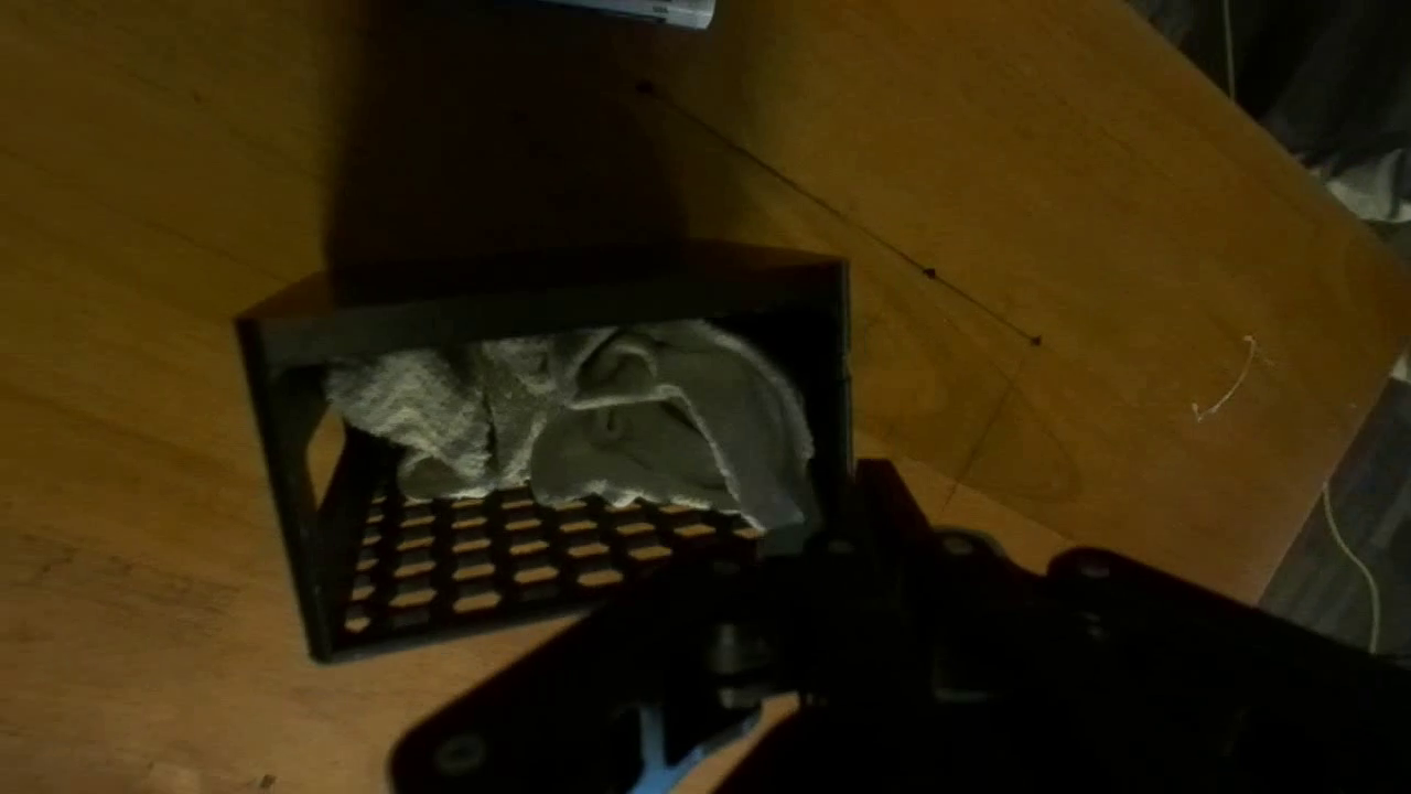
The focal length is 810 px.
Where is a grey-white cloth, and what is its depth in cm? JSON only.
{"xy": [644, 411], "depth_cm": 24.0}
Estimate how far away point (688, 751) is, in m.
0.114
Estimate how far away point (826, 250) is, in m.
0.336
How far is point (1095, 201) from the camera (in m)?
0.370
